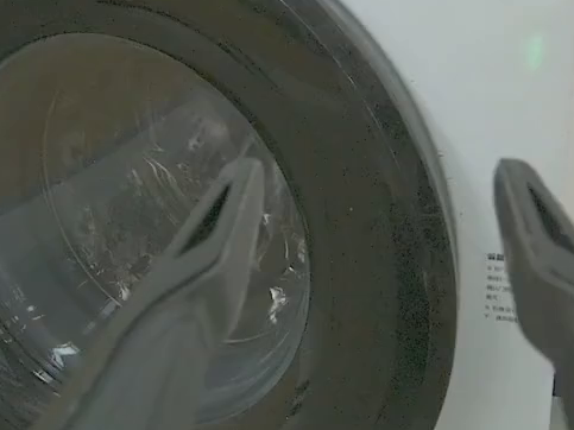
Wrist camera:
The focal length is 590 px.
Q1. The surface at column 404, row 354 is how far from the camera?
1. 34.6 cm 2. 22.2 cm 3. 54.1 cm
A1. 1

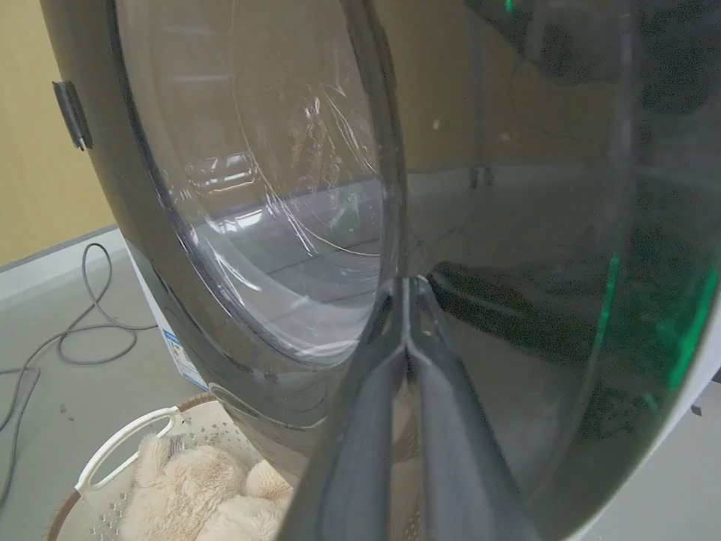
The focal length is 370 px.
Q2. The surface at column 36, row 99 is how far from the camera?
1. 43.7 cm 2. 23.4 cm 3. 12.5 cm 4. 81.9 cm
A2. 4

